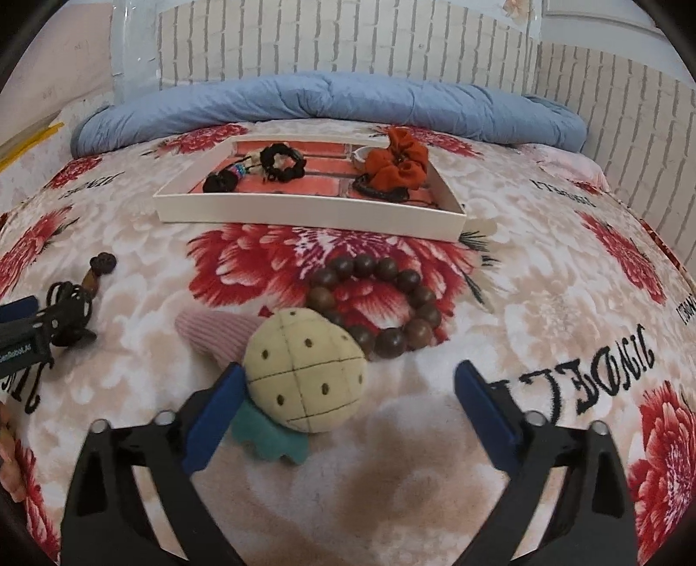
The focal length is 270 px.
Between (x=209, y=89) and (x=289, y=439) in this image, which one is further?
(x=209, y=89)

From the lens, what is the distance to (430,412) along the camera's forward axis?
13.5cm

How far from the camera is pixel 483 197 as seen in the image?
1.142 feet

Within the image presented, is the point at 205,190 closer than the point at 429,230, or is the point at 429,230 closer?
the point at 429,230

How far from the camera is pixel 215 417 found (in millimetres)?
76

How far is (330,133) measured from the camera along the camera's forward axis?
535 millimetres

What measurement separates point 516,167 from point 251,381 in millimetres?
732

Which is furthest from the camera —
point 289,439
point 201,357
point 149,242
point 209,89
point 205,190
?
point 209,89

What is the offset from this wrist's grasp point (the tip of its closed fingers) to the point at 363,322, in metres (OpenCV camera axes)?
(0.008, -0.012, 0.049)

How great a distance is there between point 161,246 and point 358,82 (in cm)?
76.3

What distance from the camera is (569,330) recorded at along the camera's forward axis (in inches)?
7.07

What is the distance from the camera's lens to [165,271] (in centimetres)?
19.4

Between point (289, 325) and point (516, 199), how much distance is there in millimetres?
413

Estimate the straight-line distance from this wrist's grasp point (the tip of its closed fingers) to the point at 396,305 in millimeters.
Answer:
77

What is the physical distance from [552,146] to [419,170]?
82.8cm

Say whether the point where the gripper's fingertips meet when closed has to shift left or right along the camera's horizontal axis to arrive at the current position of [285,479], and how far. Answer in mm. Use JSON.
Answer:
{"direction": "left", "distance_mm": 32}

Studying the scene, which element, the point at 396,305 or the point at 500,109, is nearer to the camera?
the point at 396,305

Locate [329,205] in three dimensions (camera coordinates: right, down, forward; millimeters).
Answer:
(-18, -73, 234)

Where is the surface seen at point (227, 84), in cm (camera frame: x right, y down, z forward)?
(-38.2, -63.4, 60.2)

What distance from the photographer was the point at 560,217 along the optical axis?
1.154 ft

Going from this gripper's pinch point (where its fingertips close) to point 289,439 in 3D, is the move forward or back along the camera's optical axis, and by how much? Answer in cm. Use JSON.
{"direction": "back", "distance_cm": 2.3}

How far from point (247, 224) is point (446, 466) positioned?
0.258 metres

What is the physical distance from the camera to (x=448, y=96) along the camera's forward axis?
0.660 m

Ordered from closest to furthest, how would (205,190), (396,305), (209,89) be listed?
(396,305) < (205,190) < (209,89)

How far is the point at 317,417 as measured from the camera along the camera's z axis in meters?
0.105

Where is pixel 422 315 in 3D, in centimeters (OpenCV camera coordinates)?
(5.0, 2.0, 17.7)

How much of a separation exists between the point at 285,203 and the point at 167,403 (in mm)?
190
